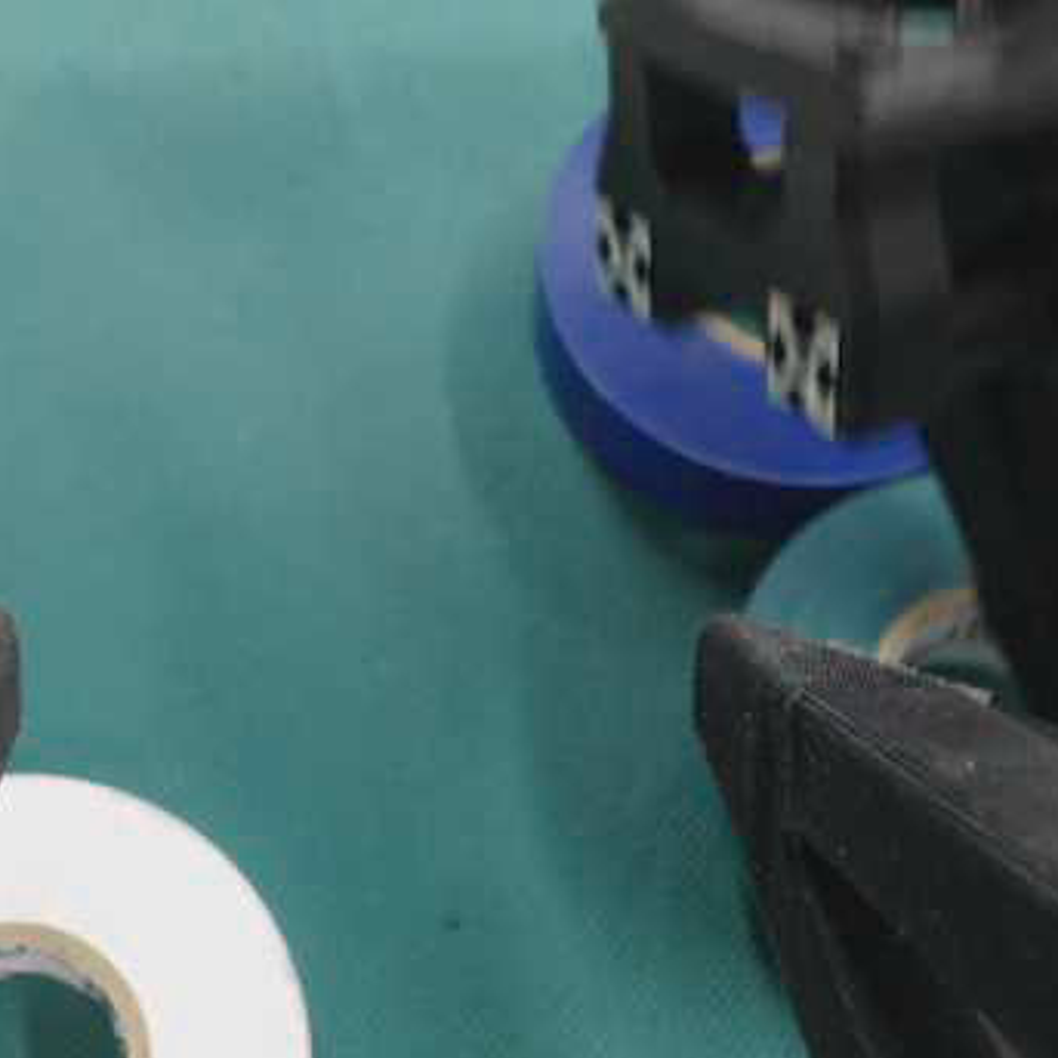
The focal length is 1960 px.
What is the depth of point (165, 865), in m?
0.250
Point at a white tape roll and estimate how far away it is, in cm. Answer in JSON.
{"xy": [94, 883], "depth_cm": 25.0}
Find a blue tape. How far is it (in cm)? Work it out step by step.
Position in the image: (667, 405)
Endpoints: (547, 241), (820, 509)
Span in the image = sqrt((820 - 547)^2 + (509 - 241)^2) = 383 px
True span: about 5.6 cm
Depth = focal length * true span / span in the image = 1960 * 5.6 / 383 = 28.7 cm
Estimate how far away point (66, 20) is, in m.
0.326
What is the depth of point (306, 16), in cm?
32.6
